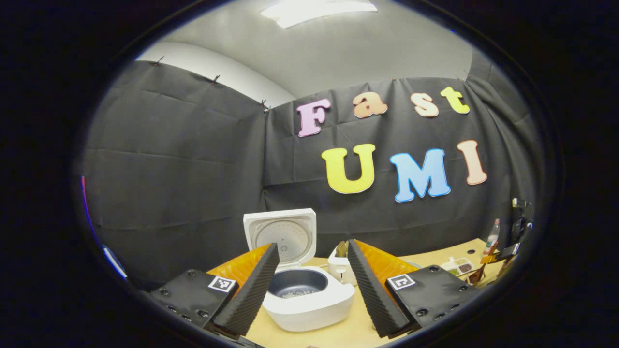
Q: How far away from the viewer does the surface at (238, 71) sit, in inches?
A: approx. 73.3 inches
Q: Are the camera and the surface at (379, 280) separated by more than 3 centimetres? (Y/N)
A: Y
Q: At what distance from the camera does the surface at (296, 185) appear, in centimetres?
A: approx. 112.6 centimetres
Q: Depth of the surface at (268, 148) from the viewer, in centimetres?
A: approx. 136.2 centimetres
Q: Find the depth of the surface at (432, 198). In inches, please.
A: approx. 26.6 inches
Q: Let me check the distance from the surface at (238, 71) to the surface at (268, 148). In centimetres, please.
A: approx. 201.8 centimetres
